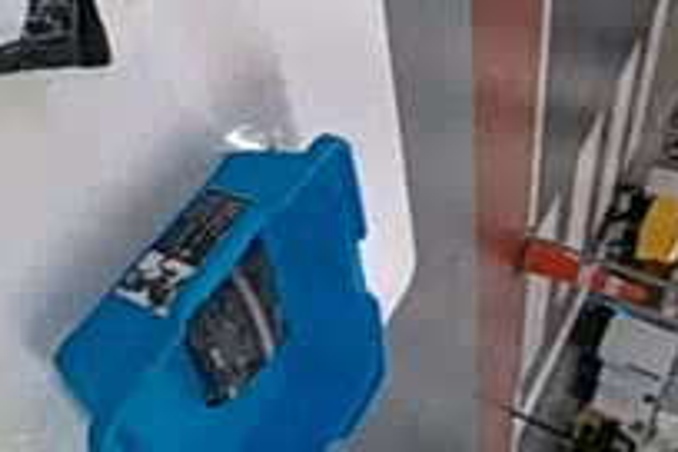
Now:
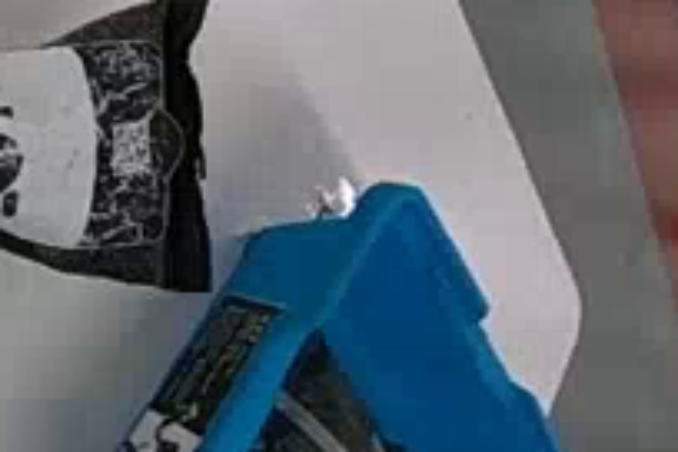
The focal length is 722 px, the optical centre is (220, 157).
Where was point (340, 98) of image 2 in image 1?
[299, 73]
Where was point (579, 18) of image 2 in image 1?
[458, 42]
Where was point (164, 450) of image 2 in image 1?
[166, 273]
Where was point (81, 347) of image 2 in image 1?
[120, 201]
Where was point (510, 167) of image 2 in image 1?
[391, 149]
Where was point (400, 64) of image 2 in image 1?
[340, 58]
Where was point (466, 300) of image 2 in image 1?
[355, 225]
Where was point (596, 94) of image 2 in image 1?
[456, 112]
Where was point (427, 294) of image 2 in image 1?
[332, 214]
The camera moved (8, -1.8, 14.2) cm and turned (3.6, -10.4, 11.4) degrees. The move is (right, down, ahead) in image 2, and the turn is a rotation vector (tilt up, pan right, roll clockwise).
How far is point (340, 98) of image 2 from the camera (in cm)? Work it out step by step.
Match in image 1: (299, 73)
Lens distortion: small
Corrected for the turn = (299, 73) rotated by (-3.6, 10.4, -11.4) degrees = (420, 89)
Parallax in x = 420 - 340 = 80 px
Pixels from centre = 420 - 220 = 200 px
Depth = (focal length * move right - pixels from centre * move ahead) / parallax = (722 * 8 - 200 * 14.2) / 80 = (5776 - 2840) / 80 = 2936 / 80 = 36.7 cm
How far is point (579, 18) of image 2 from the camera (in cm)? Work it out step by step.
Match in image 1: (458, 42)
Lens distortion: small
Corrected for the turn = (458, 42) rotated by (-3.6, 10.4, -11.4) degrees = (584, 20)
Parallax in x = 584 - 579 = 5 px, too small to triangulate
Depth by eye ~ 254.5 cm
